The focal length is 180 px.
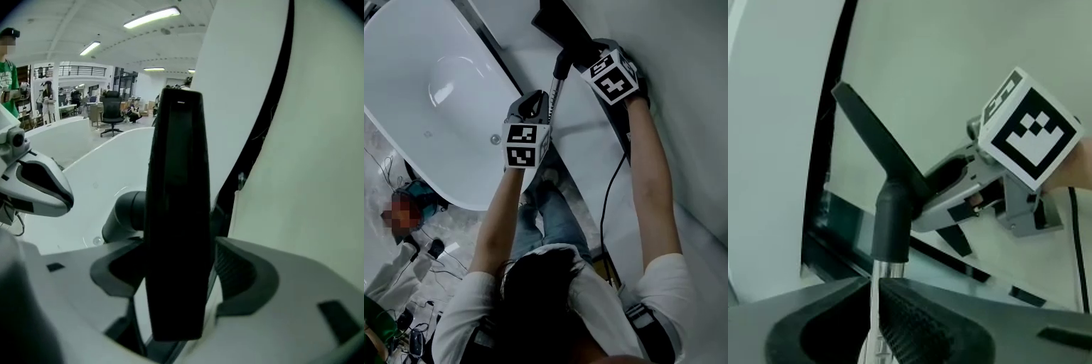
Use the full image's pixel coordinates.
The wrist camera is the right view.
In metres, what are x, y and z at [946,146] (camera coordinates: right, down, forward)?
(0.055, -0.053, 0.273)

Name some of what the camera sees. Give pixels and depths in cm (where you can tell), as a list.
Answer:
- wand (875, 346)
- collar (890, 221): 16.7 cm
- nozzle (875, 138): 18.2 cm

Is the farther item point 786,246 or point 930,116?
point 786,246

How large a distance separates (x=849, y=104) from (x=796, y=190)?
29.8cm

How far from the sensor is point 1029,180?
0.450 feet

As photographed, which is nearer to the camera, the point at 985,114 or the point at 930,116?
the point at 985,114

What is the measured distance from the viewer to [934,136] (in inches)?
10.99

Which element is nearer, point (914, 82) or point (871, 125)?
point (871, 125)

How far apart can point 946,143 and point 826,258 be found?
52.7 cm

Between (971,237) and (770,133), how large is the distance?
39.9 cm

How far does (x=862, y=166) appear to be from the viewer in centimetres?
36.4

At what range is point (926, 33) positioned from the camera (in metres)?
0.26

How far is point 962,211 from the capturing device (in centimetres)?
18.3

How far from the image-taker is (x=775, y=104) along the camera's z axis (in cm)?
26.7

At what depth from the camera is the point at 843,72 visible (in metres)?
0.35

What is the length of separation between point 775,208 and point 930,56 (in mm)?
428

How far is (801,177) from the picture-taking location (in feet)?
1.22

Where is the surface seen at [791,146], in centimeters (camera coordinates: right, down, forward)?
(-24.5, -7.8, 32.7)
